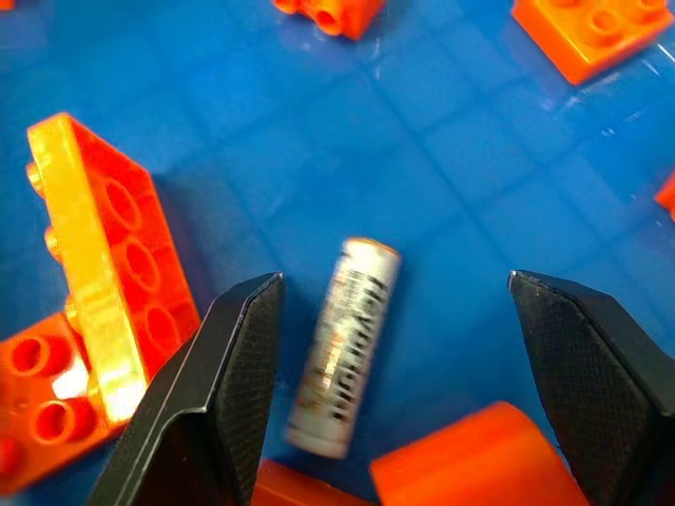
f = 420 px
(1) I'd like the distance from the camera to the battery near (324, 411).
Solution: 9.2 cm
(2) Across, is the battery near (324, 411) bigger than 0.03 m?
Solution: no
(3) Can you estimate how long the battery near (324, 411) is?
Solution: 5.0 cm
